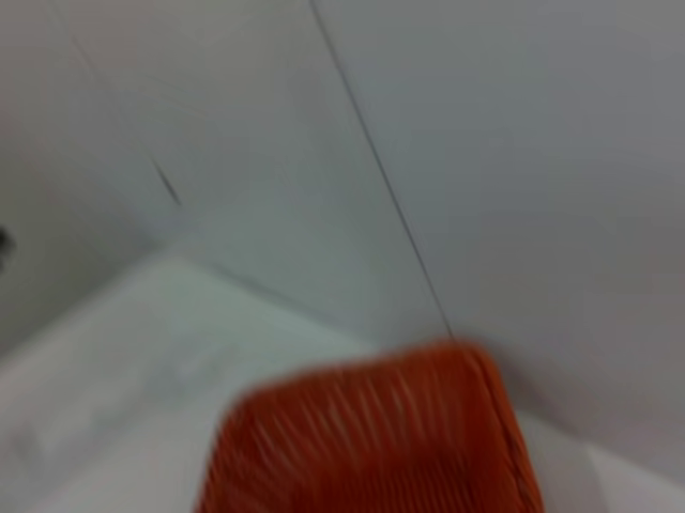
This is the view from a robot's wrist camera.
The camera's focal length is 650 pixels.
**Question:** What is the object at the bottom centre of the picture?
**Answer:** It looks like an orange-red basket or bin with slatted sides, partly cut off by the bottom edge.

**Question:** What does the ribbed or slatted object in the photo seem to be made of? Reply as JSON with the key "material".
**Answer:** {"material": "plastic"}

**Question:** i need the depth for the orange basket seen at column 375, row 437
A rough figure will do.
**Answer:** 0.50 m

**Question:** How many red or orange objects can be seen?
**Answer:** Just one.

**Question:** Say the depth of the spot at pixel column 441, row 279. A rough figure will do.
**Answer:** 0.45 m

